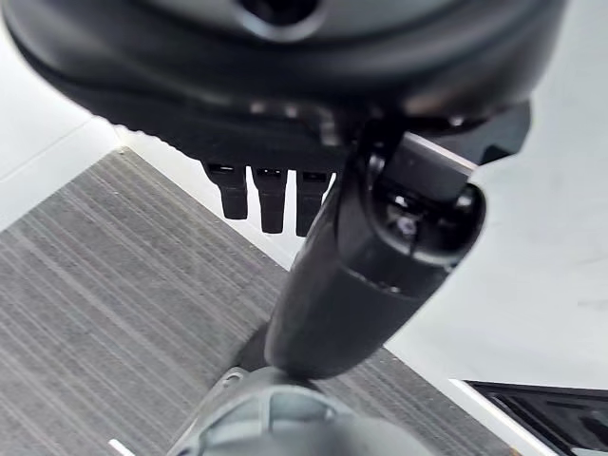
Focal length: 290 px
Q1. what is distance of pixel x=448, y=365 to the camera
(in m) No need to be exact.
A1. 0.55 meters

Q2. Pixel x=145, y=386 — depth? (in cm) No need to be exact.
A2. 54 centimeters

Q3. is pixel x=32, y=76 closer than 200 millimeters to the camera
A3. no

